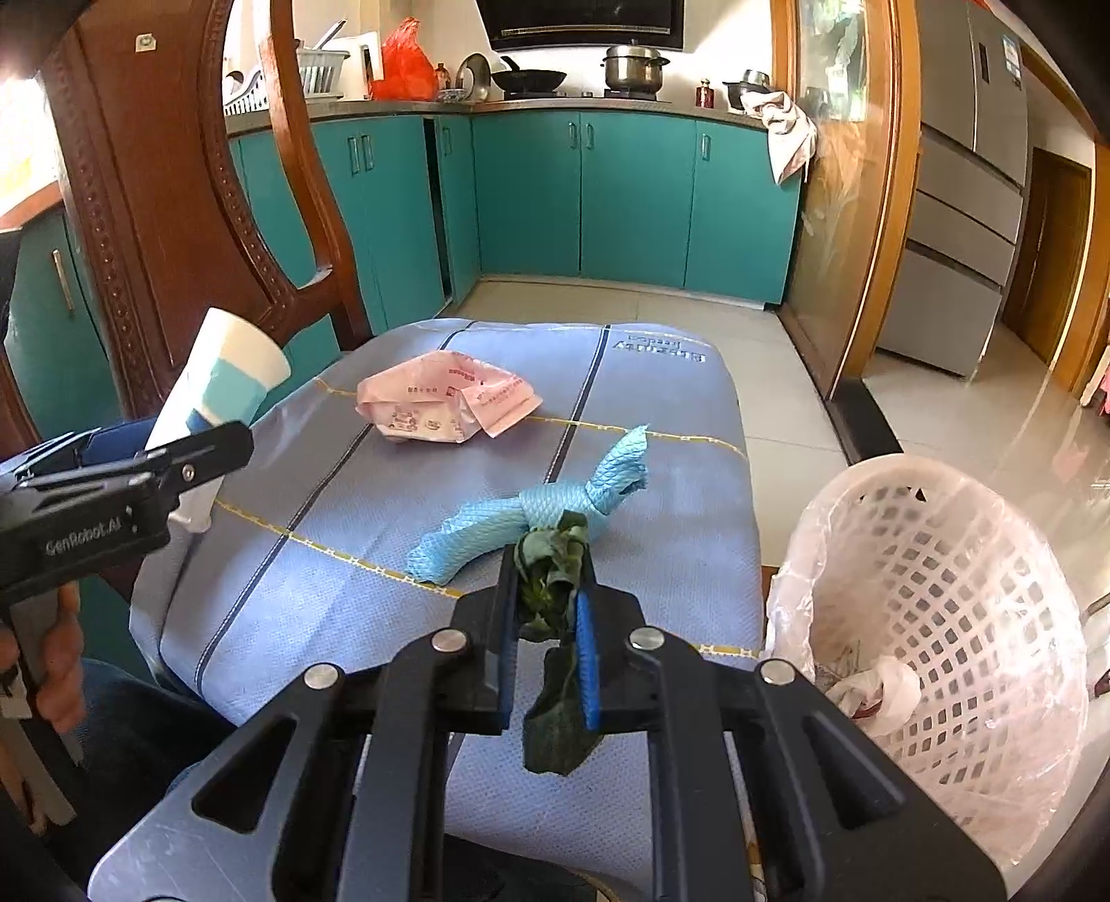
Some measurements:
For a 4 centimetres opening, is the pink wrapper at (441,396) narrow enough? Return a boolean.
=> false
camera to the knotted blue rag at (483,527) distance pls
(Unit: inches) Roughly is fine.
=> about 9 inches
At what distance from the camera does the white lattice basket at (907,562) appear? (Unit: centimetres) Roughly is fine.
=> about 23 centimetres
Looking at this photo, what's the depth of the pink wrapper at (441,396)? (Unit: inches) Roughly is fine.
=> about 12 inches
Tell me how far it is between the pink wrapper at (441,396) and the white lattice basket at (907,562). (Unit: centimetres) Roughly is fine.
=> about 38 centimetres
